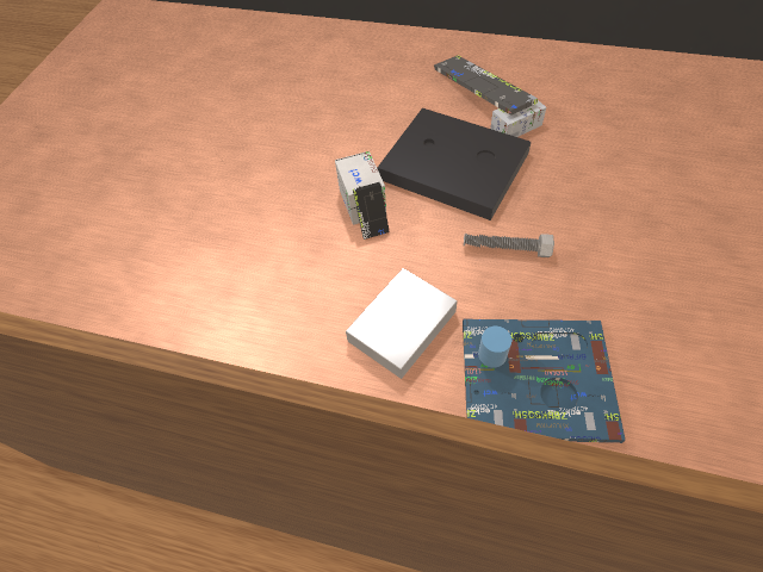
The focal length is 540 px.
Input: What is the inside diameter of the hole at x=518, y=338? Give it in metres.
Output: 0.013m
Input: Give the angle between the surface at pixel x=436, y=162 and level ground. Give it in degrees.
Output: 0°
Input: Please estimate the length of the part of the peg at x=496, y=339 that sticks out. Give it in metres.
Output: 0.043m
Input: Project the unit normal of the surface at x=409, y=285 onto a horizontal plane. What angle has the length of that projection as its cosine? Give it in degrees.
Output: 90°
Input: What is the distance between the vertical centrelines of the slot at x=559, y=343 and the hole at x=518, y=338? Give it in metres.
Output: 0.052m
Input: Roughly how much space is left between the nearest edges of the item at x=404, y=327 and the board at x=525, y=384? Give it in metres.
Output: 0.017m
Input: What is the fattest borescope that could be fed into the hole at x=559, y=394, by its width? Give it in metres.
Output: 0.045m
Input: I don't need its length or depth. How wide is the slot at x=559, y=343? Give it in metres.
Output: 0.032m
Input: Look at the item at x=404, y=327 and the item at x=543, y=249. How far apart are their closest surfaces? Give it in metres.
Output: 0.094m
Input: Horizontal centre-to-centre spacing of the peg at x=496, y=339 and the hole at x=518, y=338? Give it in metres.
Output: 0.043m
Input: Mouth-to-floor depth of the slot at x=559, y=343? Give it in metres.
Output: 0.004m
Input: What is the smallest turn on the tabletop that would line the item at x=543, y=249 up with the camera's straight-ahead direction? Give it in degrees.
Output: 78°
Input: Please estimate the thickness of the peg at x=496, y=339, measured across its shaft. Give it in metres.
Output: 0.036m
